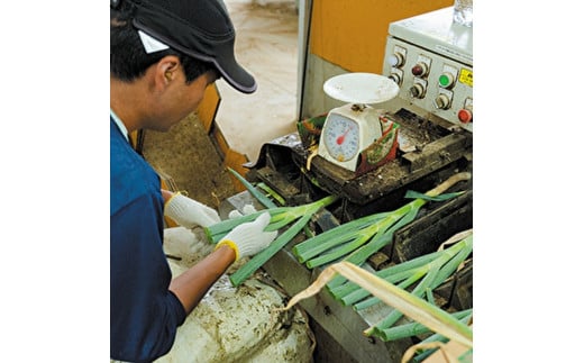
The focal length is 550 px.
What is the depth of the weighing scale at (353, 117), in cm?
151.1
